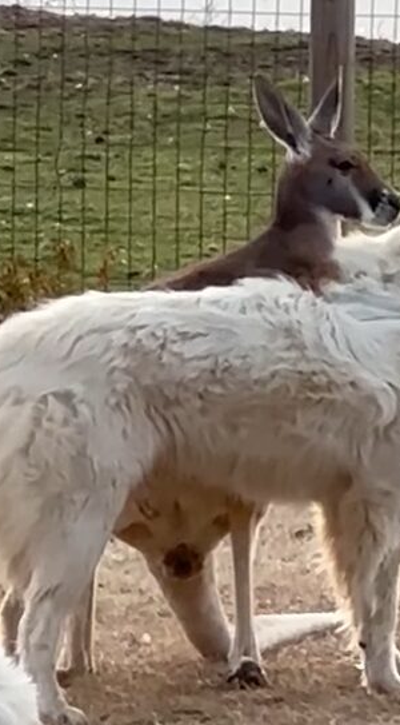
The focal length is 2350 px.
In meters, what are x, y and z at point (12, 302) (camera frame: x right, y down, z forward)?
(-0.71, -0.23, 8.93)

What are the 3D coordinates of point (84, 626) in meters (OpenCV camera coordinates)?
(-0.29, 0.67, 5.92)

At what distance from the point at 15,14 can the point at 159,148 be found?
186 centimetres

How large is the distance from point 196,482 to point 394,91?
5801 mm

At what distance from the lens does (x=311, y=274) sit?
6196 mm

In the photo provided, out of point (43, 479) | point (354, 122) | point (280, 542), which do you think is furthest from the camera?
point (354, 122)

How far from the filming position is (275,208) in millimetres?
6757

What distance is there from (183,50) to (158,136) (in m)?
1.22

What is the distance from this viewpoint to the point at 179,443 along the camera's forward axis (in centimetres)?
575

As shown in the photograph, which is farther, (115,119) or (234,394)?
(115,119)

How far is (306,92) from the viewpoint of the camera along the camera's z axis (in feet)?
32.8

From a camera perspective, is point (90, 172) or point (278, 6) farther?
point (90, 172)

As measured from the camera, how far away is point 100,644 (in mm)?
6263

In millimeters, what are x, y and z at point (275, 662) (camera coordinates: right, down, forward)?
(198, 788, 6154)

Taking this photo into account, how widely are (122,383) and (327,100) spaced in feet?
6.23

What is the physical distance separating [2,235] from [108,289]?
2.43 m

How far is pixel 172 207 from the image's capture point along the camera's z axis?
11.8m

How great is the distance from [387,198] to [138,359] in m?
1.55

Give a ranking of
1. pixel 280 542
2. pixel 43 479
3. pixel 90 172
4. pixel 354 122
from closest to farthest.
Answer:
pixel 43 479
pixel 280 542
pixel 354 122
pixel 90 172

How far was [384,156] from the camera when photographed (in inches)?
504

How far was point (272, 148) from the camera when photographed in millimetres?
12404

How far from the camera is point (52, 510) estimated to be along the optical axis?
18.2ft

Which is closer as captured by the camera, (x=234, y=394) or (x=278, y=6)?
(x=234, y=394)
